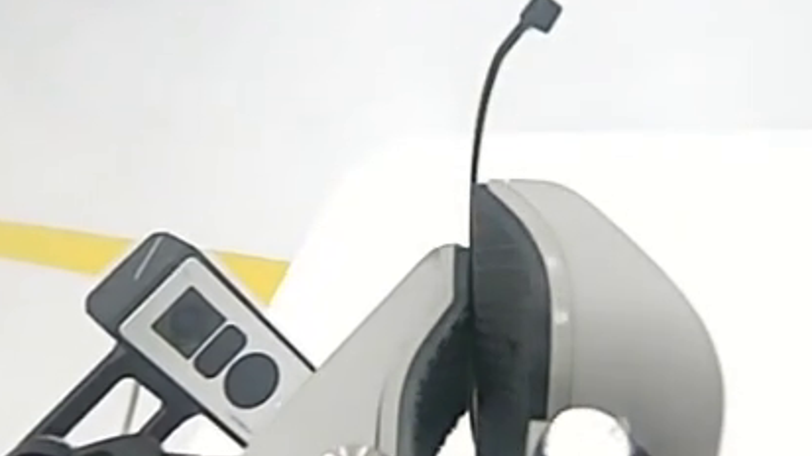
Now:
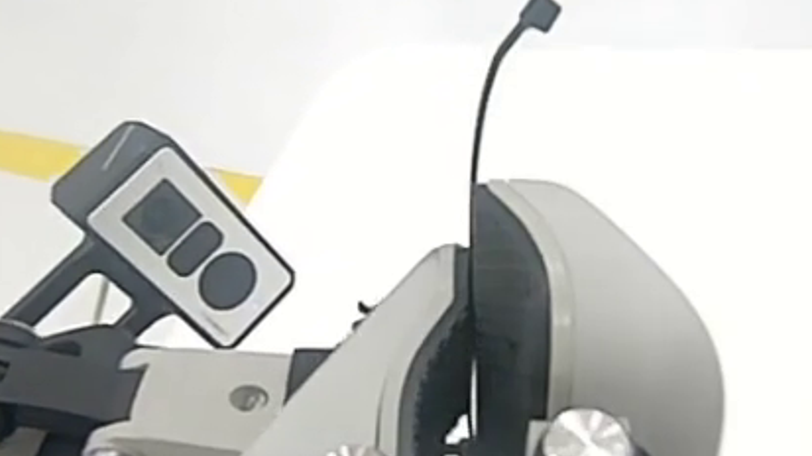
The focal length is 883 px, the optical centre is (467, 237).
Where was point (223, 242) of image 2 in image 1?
[246, 344]
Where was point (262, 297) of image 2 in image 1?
[285, 395]
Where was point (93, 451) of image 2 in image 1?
out of view
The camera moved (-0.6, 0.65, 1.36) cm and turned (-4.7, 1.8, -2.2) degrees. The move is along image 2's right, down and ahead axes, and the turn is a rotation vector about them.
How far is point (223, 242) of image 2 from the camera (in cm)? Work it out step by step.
Match in image 1: (246, 344)
Lens distortion: small
With the camera's turn undone = (246, 344) rotated by (4.7, -1.8, 2.2) degrees = (215, 263)
Shift in y = 263 - 242 = 21 px
Pixels from centre = 263 - 237 = 26 px
Depth = (focal length × move down - pixels from centre × move ahead) / shift = (883 × 0.65 - 26 × 1.36) / 21 = (573.95 - 35.36) / 21 = 538.59 / 21 = 25.6 cm
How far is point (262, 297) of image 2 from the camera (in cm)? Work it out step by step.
Match in image 1: (285, 395)
Lens distortion: small
With the camera's turn undone = (285, 395) rotated by (4.7, -1.8, 2.2) degrees = (253, 314)
Shift in y = 314 - 297 = 17 px
Pixels from centre = 314 - 237 = 77 px
Depth = (focal length × move down - pixels from centre × move ahead) / shift = (883 × 0.65 - 77 × 1.36) / 17 = (573.95 - 104.72) / 17 = 469.23 / 17 = 27.6 cm
